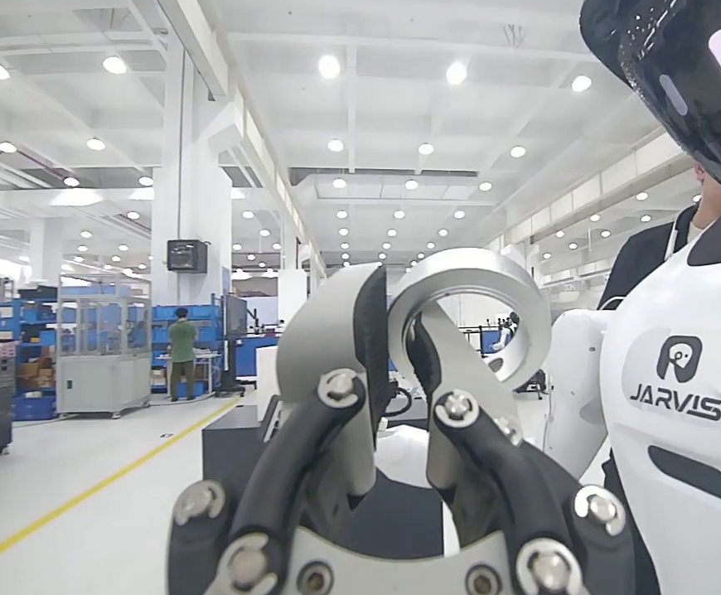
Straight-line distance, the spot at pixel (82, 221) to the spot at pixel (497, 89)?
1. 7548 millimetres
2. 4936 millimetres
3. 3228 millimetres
1
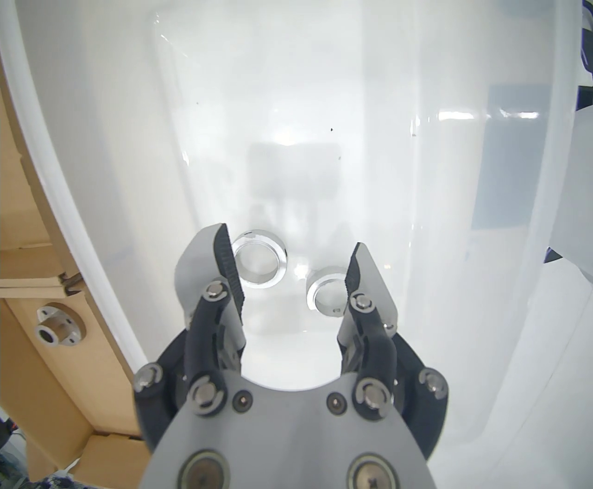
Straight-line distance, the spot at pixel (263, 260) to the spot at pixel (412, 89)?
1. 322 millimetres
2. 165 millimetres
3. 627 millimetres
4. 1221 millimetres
2
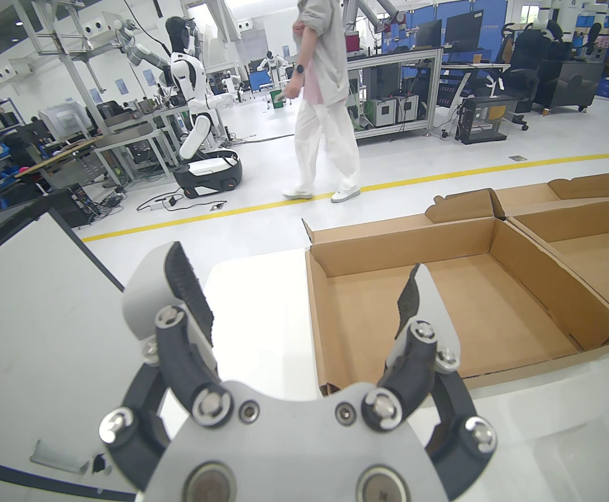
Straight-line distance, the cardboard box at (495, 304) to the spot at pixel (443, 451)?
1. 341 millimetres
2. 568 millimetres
1
